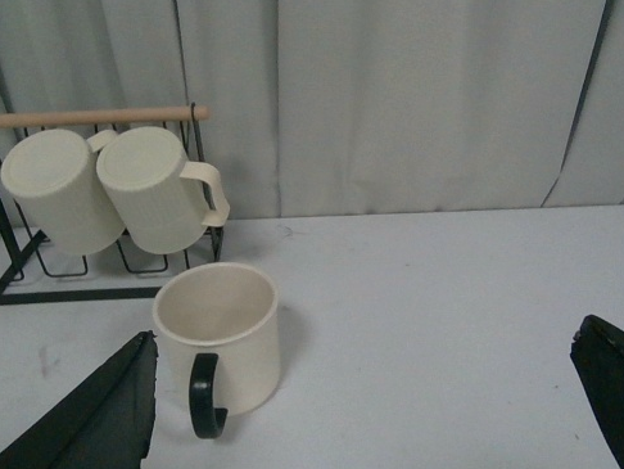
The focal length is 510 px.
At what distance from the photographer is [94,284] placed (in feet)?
1.771

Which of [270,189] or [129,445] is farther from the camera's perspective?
[270,189]

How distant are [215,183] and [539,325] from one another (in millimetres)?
328

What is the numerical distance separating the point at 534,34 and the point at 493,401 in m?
0.360

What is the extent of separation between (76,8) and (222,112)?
171mm

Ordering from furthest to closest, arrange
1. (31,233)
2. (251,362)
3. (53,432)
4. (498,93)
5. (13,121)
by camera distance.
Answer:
(31,233)
(498,93)
(13,121)
(251,362)
(53,432)

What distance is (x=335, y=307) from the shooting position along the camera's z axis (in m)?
0.509

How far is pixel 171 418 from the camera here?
1.322ft

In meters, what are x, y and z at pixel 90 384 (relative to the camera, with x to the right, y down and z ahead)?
(-0.036, 0.024, 0.082)

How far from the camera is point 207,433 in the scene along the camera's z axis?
0.352 metres

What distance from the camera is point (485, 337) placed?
0.473 m

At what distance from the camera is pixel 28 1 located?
0.456 metres

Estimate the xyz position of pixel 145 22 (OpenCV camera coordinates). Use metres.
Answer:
(-0.161, -0.205, 0.483)

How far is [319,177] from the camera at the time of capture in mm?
614

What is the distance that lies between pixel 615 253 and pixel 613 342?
1.877 feet

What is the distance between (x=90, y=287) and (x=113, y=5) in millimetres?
285

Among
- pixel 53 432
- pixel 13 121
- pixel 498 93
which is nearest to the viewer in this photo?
pixel 53 432

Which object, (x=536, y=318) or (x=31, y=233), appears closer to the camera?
(x=536, y=318)

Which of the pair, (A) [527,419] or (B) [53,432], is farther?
(A) [527,419]

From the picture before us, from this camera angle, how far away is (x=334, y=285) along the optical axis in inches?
21.21

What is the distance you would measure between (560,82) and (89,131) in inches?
19.63

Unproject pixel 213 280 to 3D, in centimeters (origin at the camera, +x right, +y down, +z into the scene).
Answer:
(-8.2, 3.8, 42.7)

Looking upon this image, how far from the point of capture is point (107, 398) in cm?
8.0
